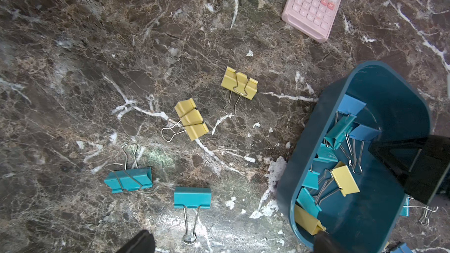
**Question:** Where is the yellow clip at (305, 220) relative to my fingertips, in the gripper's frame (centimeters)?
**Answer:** The fingertips will meet the yellow clip at (305, 220) after a gripper-frame move of 10.6 centimeters right, 10.9 centimeters down and 10.4 centimeters forward.

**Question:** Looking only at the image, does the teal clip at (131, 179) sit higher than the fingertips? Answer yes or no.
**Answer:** Yes.

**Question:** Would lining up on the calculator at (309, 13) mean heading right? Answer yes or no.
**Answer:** yes

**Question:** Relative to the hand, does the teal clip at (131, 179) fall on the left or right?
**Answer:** I'd say left.

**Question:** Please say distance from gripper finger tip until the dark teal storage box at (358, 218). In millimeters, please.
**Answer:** approx 263 millimeters

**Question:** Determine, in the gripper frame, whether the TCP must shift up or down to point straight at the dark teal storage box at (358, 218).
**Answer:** To aim directly at the dark teal storage box at (358, 218), the end effector must shift, in its own frame, down.

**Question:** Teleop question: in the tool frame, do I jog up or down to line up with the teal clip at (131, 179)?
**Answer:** To aim directly at the teal clip at (131, 179), the end effector must shift, in its own frame, down.

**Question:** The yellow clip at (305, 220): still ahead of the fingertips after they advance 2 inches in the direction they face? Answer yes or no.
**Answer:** yes

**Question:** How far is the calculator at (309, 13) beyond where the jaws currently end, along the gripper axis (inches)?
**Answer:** I'd say 9.6 inches.

